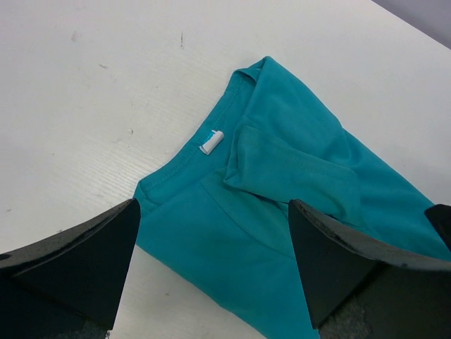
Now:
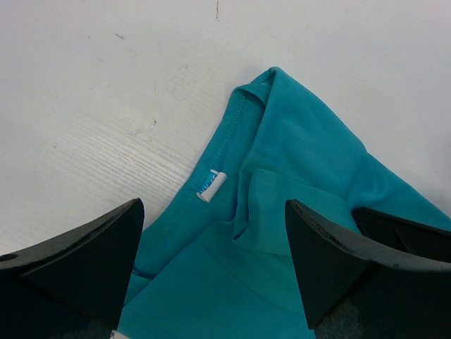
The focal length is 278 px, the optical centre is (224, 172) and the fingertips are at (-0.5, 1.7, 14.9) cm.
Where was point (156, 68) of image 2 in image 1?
[132, 89]
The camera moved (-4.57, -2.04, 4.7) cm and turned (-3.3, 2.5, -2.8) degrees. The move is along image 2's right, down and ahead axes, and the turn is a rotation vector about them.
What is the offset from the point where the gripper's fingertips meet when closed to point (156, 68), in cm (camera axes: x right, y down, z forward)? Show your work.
Same point in image 1: (132, 89)
Lens distortion: small
Without the rotation = (132, 89) rotated by (3.3, -2.5, 2.8) degrees = (121, 65)
Shift in x = 121 - 156 = -35 px
Pixels from centre = 121 - 224 = -103 px
Depth = (focal length × move right - pixels from centre × move ahead) / shift = (278 × (-4.57) - (-103) × 4.7) / (-35) = (-1270.46 - (-484.1)) / (-35) = -786.36 / (-35) = 22.5 cm
Right of the camera = (x - centre x) × depth / focal length = (156 - 224) × 22.5 / 278 = -5.5 cm
Down from the camera = (y - centre y) × depth / focal length = (68 - 172) × 22.5 / 278 = -8.4 cm
Offset = (right, down, depth) - fingertips = (-5.5, -8.4, 22.5) - (-0.5, 1.7, 14.9) = (-5.0, -10.1, 7.6) cm
Between the fingers? no
